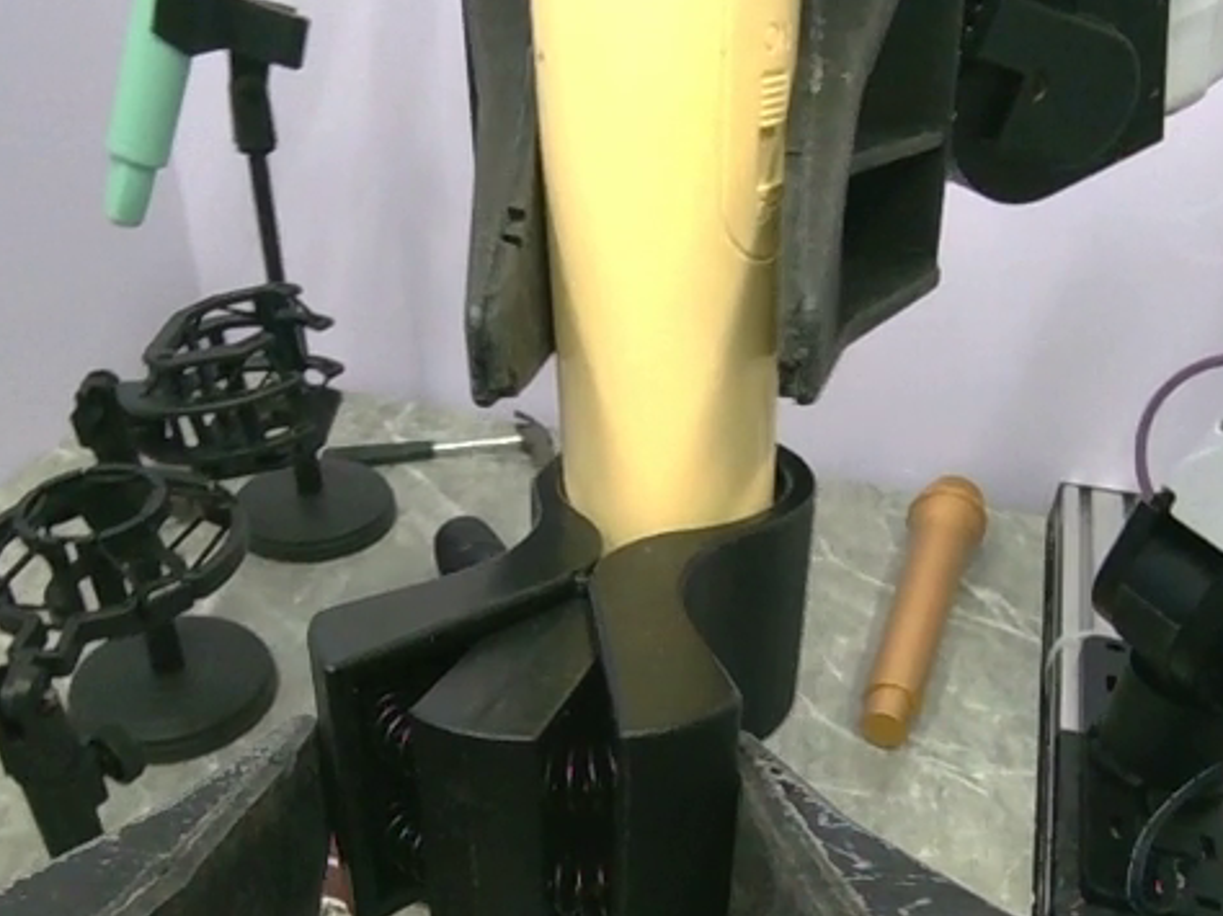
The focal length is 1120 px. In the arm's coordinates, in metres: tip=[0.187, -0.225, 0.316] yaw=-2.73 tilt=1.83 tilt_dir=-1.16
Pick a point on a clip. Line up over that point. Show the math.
Clip: pixel (566, 664)
Going straight down, the gripper lands at: (527, 749)
Gap right in the picture ≈ 0.006 m
Gap up in the picture ≈ -0.005 m (measured in the arm's xy plane; from this camera angle, the point appears above the landing spot)
Picture right, in the arm's axes = (cos(yaw), sin(yaw)) = (cos(-2.73), sin(-2.73)) = (-0.916, -0.400)
Picture up, in the arm's axes = (-sin(yaw), cos(yaw)) = (0.400, -0.916)
Move = gap right × picture right + gap up × picture up = 0.006 × (-0.916, -0.400) + (-0.005) × (0.400, -0.916) = (-0.007, 0.002) m
Target = tip + move = (0.187, -0.225) + (-0.007, 0.002) = (0.180, -0.223) m
Distance to move = √((-0.007)² + 0.002²) = 0.007 m
Lined up already (within 0.02 m)? 0.007 < 0.02, so yes
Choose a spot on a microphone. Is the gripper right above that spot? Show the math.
Microphone: pixel (664, 277)
Going straight down, the gripper lands at: (527, 749)
Gap right in the picture ≈ 0.018 m
Gap up in the picture ≈ 0.029 m
Picture right, in the arm's axes = (cos(yaw), sin(yaw)) = (cos(-2.73), sin(-2.73)) = (-0.916, -0.400)
Picture up, in the arm's axes = (-sin(yaw), cos(yaw)) = (0.400, -0.916)
Move = gap right × picture right + gap up × picture up = 0.018 × (-0.916, -0.400) + 0.029 × (0.400, -0.916) = (-0.005, -0.034) m
Target = tip + move = (0.187, -0.225) + (-0.005, -0.034) = (0.182, -0.259) m
Distance to move = √((-0.005)² + (-0.034)²) = 0.034 m
Lined up (within 0.02 m)? 0.034 ≥ 0.02, so no
